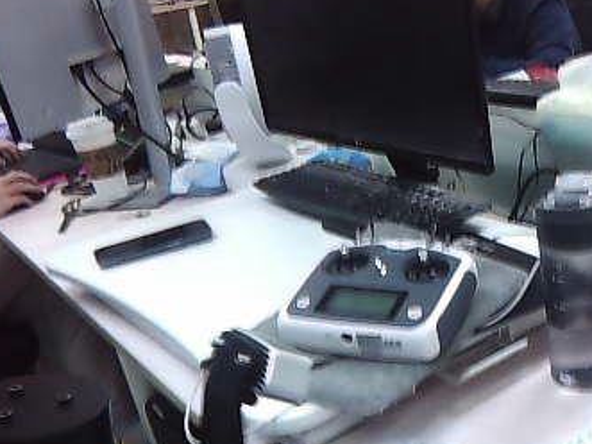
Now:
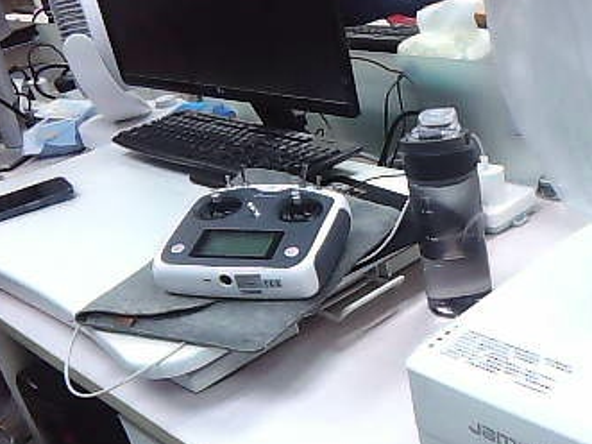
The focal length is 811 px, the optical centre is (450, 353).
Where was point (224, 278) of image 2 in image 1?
[345, 336]
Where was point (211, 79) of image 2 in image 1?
[350, 130]
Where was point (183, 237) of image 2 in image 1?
[309, 291]
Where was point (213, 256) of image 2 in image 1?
[337, 314]
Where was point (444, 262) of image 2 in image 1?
[572, 332]
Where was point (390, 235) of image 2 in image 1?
[517, 299]
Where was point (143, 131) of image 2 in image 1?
[282, 178]
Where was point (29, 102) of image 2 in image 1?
[180, 143]
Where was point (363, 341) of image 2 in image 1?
[481, 408]
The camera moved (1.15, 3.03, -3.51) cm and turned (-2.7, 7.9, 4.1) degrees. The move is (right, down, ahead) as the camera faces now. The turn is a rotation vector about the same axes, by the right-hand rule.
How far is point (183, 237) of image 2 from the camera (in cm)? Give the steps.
In image 1: (309, 291)
Lens distortion: small
Without the rotation = (309, 291) rotated by (2.7, -7.9, -4.1) degrees = (184, 264)
Disparity in y = 264 - 237 = 27 px
Pixels from centre = 264 - 353 = -89 px
Depth = (focal length * move down - pixels from centre * move ahead) / disparity = (811 * 3.03 - (-89) * (-3.51)) / 27 = (2457.33 - 312.39) / 27 = 2144.94 / 27 = 79.4 cm
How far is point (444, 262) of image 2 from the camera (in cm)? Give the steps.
In image 1: (572, 332)
Lens distortion: small
Without the rotation = (572, 332) rotated by (2.7, -7.9, -4.1) degrees = (456, 289)
Disparity in y = 289 - 262 = 27 px
Pixels from centre = 289 - 353 = -64 px
Depth = (focal length * move down - pixels from centre * move ahead) / disparity = (811 * 3.03 - (-64) * (-3.51)) / 27 = (2457.33 - 224.64) / 27 = 2232.69 / 27 = 82.7 cm
